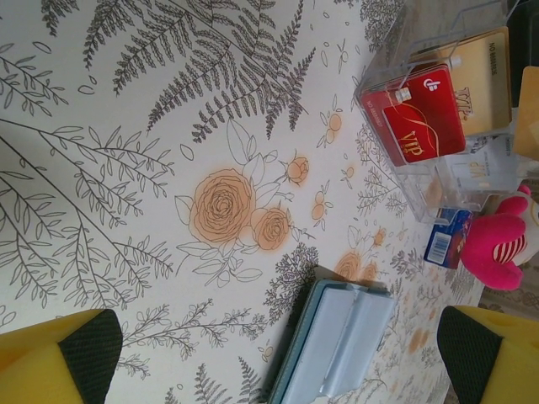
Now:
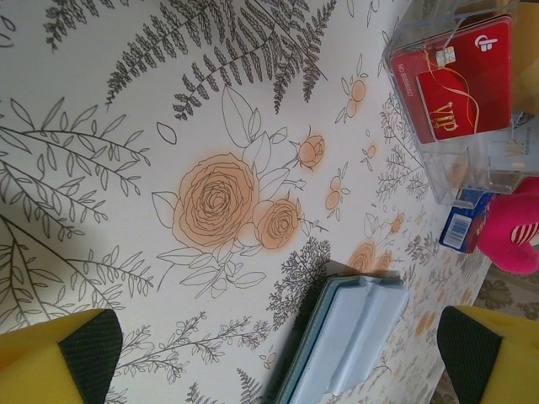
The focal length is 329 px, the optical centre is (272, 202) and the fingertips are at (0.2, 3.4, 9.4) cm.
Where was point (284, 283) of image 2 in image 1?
[278, 281]
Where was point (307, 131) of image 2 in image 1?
[294, 154]
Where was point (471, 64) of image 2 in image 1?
[424, 100]
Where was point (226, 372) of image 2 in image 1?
[229, 358]
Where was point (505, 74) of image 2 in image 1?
[452, 108]
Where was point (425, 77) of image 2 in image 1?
[389, 110]
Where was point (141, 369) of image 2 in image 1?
[160, 343]
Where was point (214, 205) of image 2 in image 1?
[220, 209]
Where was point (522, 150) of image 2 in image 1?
[484, 171]
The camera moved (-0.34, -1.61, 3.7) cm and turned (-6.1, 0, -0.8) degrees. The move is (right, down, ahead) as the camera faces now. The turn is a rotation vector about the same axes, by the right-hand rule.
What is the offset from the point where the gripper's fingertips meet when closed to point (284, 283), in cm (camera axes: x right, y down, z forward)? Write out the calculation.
Same point in image 1: (278, 281)
Lens distortion: small
Corrected for the turn = (278, 281) rotated by (6.1, 0, 0.8) degrees = (277, 245)
Disparity in y = 245 - 283 = -38 px
Pixels from centre = 245 - 202 = 43 px
Depth = (focal length · move down - pixels from centre · move ahead) / disparity = (329 · (-1.61) - 43 · 3.7) / (-38) = (-529.69 - 159.1) / (-38) = -688.79 / (-38) = 18.1 cm
Right of the camera = (x - centre x) · depth / focal length = (284 - 272) · 18.1 / 329 = 0.7 cm
Down from the camera = (y - centre y) · depth / focal length = (283 - 202) · 18.1 / 329 = 4.5 cm
From the fingertips = (right, down, depth) - fingertips = (0.7, 4.5, 18.1) - (0.2, 3.4, 9.4) = (0.5, 1.1, 8.7) cm
Is that point where the fingertips would close? no
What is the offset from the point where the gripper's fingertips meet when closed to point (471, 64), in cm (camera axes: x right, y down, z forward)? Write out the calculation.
Same point in image 1: (424, 100)
Lens distortion: small
Corrected for the turn = (424, 100) rotated by (6.1, 0, 0.8) degrees = (432, 62)
Disparity in x = 432 - 471 = -39 px
Pixels from centre = 432 - 272 = 160 px
Depth = (focal length · move right - pixels from centre · move ahead) / disparity = (329 · (-0.34) - 160 · 3.7) / (-39) = (-111.86 - 592) / (-39) = -703.86 / (-39) = 18.0 cm
Right of the camera ≈ 11.0 cm
Down from the camera ≈ -7.7 cm
From the fingertips = (right, down, depth) - fingertips = (11.0, -7.7, 18.0) - (0.2, 3.4, 9.4) = (10.8, -11.1, 8.6) cm
Is that point where the fingertips would close? no
